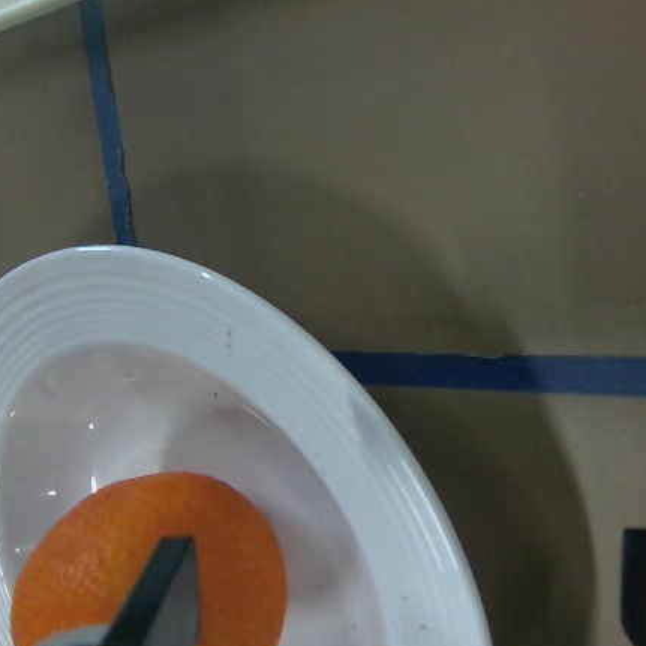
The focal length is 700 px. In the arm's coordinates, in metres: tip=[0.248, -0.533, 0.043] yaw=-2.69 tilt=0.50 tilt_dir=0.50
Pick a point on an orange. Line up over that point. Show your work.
Orange: pixel (75, 580)
Spot straight below the gripper: (417, 535)
Error right in the image ≈ -0.084 m
Error up in the image ≈ -0.017 m
Image right, in the arm's axes = (cos(yaw), sin(yaw)) = (cos(-2.69), sin(-2.69)) = (-0.900, -0.436)
Image up, in the arm's axes = (-sin(yaw), cos(yaw)) = (0.436, -0.900)
Move = error right × image right + error up × image up = -0.084 × (-0.900, -0.436) + (-0.017) × (0.436, -0.900) = (0.068, 0.052) m
Goal = tip + move = (0.248, -0.533) + (0.068, 0.052) = (0.316, -0.481) m
Length of the move = √(0.068² + 0.052²) = 0.086 m
Lined up to begin with (within 0.02 m)? 0.086 ≥ 0.02, so no
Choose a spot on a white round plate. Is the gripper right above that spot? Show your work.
White round plate: pixel (105, 364)
Spot straight below the gripper: (417, 535)
Error right in the image ≈ -0.110 m
Error up in the image ≈ 0.030 m
Image right, in the arm's axes = (cos(yaw), sin(yaw)) = (cos(-2.69), sin(-2.69)) = (-0.900, -0.436)
Image up, in the arm's axes = (-sin(yaw), cos(yaw)) = (0.436, -0.900)
Move = error right × image right + error up × image up = -0.110 × (-0.900, -0.436) + 0.030 × (0.436, -0.900) = (0.112, 0.021) m
Goal = tip + move = (0.248, -0.533) + (0.112, 0.021) = (0.360, -0.512) m
Length of the move = √(0.112² + 0.021²) = 0.114 m
Lined up (within 0.02 m)? 0.114 ≥ 0.02, so no
